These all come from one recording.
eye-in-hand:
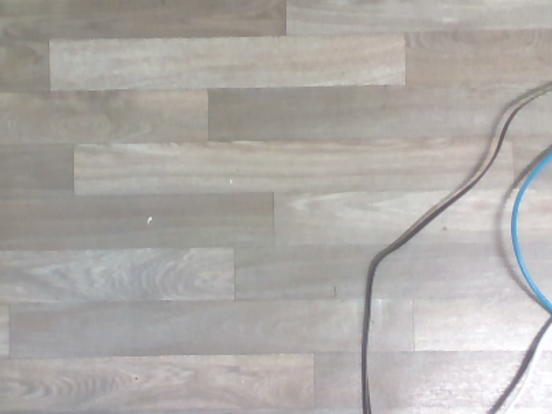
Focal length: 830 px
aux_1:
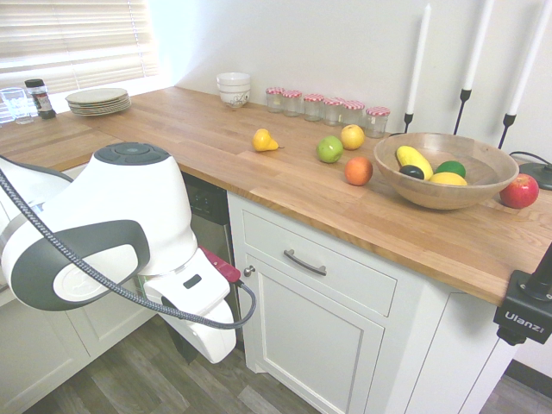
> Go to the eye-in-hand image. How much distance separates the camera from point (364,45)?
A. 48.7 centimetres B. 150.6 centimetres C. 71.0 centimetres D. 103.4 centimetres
D.
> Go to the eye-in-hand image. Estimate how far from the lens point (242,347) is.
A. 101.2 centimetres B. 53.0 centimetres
A.
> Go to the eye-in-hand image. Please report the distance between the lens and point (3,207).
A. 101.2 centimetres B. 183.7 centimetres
A.
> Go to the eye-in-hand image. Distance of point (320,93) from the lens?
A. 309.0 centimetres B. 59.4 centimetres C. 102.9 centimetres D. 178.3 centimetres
C.
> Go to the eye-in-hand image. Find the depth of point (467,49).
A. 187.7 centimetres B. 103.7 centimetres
B.
